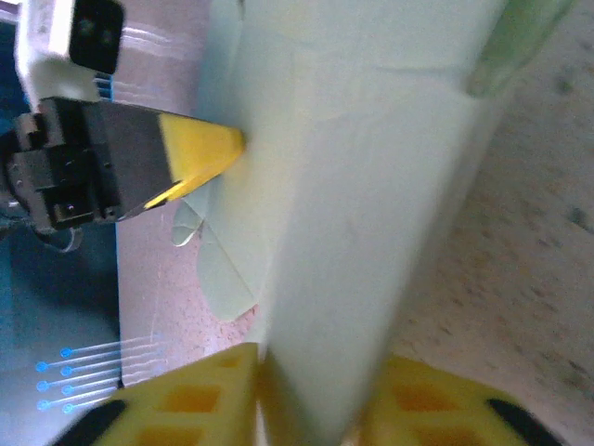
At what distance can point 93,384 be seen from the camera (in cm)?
72.9

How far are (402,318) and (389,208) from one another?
0.04m

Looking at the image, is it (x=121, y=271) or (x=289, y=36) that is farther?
(x=121, y=271)

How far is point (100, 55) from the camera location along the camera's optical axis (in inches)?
8.14

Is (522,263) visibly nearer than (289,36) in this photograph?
Yes

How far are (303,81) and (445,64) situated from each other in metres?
0.08

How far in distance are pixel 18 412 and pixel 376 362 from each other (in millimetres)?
850

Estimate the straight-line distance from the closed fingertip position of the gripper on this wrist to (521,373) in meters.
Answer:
0.06

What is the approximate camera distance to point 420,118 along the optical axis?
0.324 feet

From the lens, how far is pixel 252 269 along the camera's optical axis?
8.58 inches

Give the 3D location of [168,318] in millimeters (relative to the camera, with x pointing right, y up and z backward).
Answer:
(-139, -98, -387)

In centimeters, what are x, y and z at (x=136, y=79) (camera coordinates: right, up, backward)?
(-21.9, 20.0, -48.9)

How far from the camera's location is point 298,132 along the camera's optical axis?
170 mm

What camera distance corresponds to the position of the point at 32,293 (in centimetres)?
67.5

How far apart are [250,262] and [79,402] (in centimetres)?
72.1

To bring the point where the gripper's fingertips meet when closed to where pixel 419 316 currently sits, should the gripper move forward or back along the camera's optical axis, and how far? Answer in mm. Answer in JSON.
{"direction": "forward", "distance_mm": 28}

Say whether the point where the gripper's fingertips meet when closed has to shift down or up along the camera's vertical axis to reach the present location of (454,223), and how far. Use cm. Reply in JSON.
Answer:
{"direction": "up", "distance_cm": 3.6}

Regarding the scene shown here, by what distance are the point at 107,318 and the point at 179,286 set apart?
50.1cm

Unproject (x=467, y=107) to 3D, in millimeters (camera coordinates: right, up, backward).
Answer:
(43, 30, -92)

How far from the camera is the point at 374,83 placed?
0.12 meters

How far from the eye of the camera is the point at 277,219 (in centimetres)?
18.9

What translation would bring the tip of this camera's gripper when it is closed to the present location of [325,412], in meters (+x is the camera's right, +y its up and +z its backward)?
(0.004, -0.002, 0.021)

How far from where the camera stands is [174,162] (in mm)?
188

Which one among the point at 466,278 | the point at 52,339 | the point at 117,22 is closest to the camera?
the point at 466,278

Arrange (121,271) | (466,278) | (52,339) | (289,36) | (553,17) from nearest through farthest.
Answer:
(553,17) → (466,278) → (289,36) → (121,271) → (52,339)

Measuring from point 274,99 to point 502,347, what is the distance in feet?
0.50
